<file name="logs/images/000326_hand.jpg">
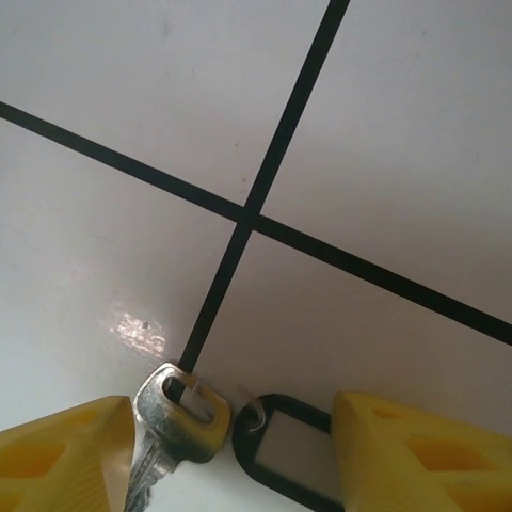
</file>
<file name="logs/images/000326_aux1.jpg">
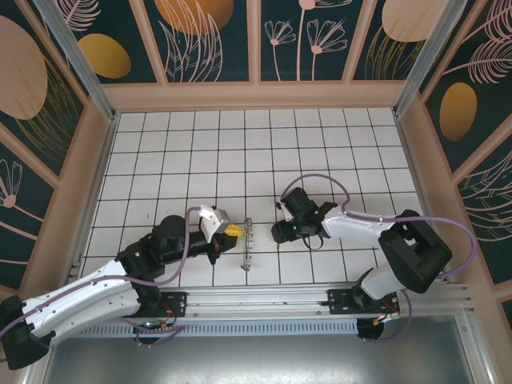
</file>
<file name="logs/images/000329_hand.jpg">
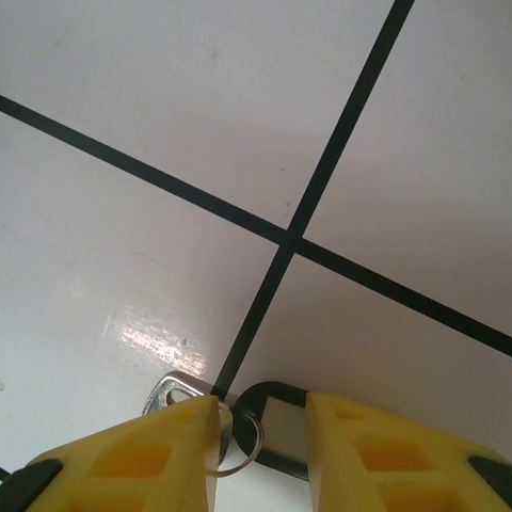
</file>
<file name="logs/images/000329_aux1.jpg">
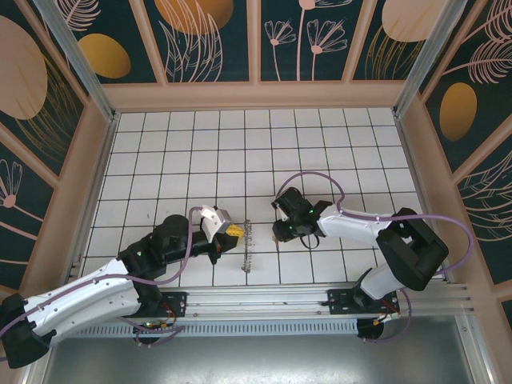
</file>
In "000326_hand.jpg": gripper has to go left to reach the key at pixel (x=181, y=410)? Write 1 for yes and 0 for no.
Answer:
1
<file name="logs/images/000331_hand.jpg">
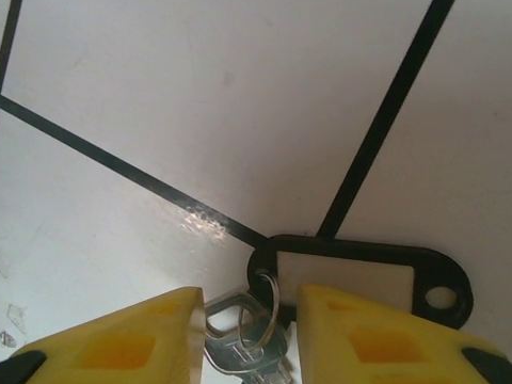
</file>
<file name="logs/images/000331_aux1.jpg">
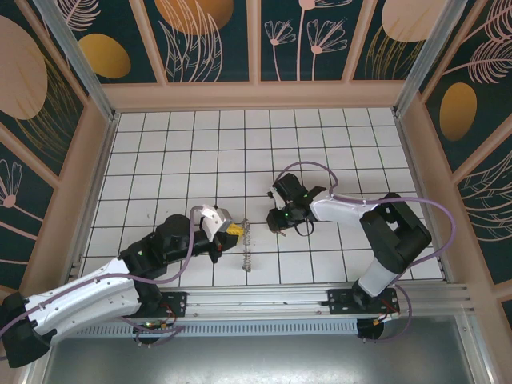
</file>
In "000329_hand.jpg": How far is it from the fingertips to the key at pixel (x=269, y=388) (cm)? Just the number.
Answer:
1.2
